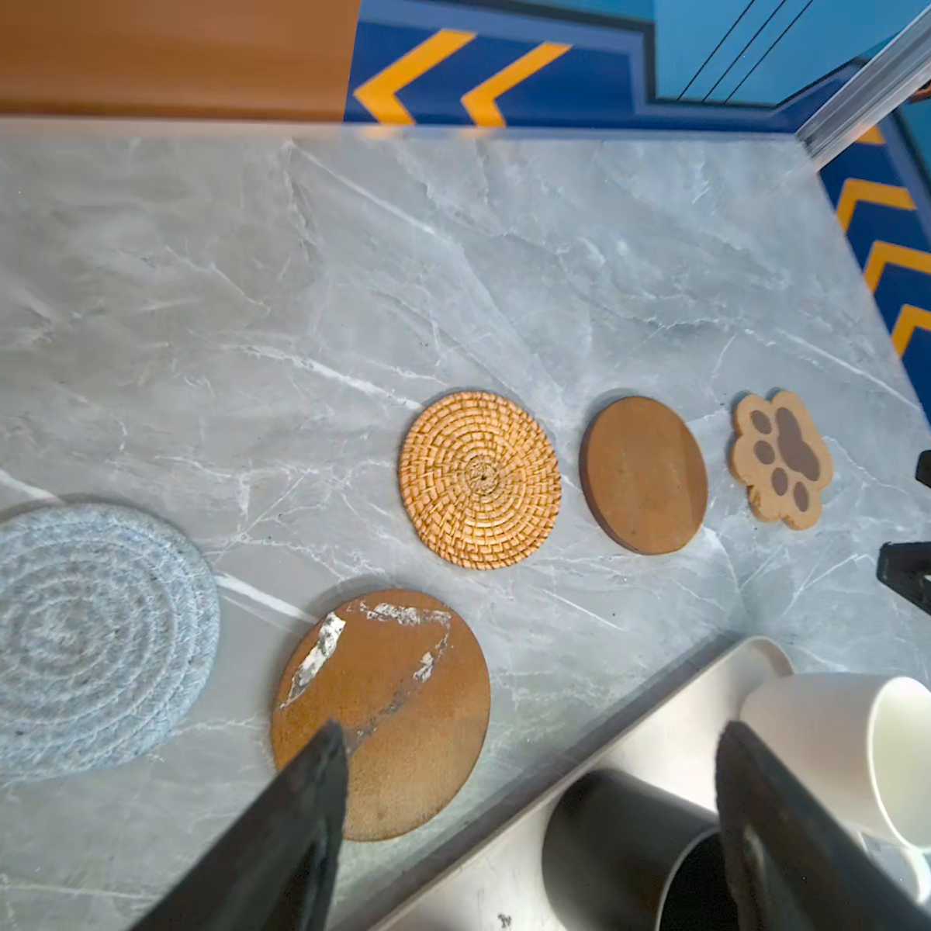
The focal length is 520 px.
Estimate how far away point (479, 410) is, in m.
0.336
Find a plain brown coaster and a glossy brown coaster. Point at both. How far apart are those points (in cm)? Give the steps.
Plain brown coaster: pixel (642, 473), depth: about 37.6 cm
Glossy brown coaster: pixel (389, 670), depth: about 27.0 cm
Difference in the image plane: about 17.8 cm
Depth difference = 37.6 - 27.0 = 10.6 cm
Distance = sqrt(difference in the image plane^2 + depth difference^2) = sqrt(17.8^2 + 10.6^2) = 20.7 cm
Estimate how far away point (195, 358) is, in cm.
27.5
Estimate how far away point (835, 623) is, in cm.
44.4
